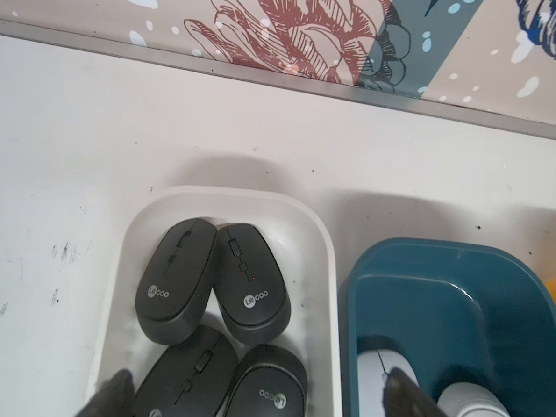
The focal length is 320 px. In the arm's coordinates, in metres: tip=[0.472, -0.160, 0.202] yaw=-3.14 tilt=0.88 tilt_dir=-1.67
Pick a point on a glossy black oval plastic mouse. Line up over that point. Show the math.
Glossy black oval plastic mouse: at (251, 289)
Spot straight below the gripper: (230, 362)
Gap right in the picture: about 0.015 m
Gap up in the picture: about 0.050 m
Picture right, in the arm's axes = (cos(yaw), sin(yaw)) = (cos(-3.14), sin(-3.14)) = (-1.000, -0.002)
Picture up, in the arm's axes = (-sin(yaw), cos(yaw)) = (0.002, -1.000)
Move = gap right * picture right + gap up * picture up = 0.015 * (-1.000, -0.002) + 0.050 * (0.002, -1.000) = (-0.015, -0.050) m
Target = tip + move = (0.472, -0.160) + (-0.015, -0.050) = (0.457, -0.210) m
Distance to move = sqrt((-0.015)^2 + (-0.050)^2) = 0.052 m
Lined up already (within 0.02 m)? 0.052 >= 0.02, so no
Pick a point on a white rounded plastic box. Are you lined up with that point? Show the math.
White rounded plastic box: at (291, 227)
Spot straight below the gripper: (230, 362)
Gap right in the picture: about 0.049 m
Gap up in the picture: about 0.098 m
Picture right, in the arm's axes = (cos(yaw), sin(yaw)) = (cos(-3.14), sin(-3.14)) = (-1.000, -0.002)
Picture up, in the arm's axes = (-sin(yaw), cos(yaw)) = (0.002, -1.000)
Move = gap right * picture right + gap up * picture up = 0.049 * (-1.000, -0.002) + 0.098 * (0.002, -1.000) = (-0.049, -0.098) m
Target = tip + move = (0.472, -0.160) + (-0.049, -0.098) = (0.423, -0.258) m
Distance to move = sqrt((-0.049)^2 + (-0.098)^2) = 0.110 m
Lined up (within 0.02 m)? 0.110 >= 0.02, so no
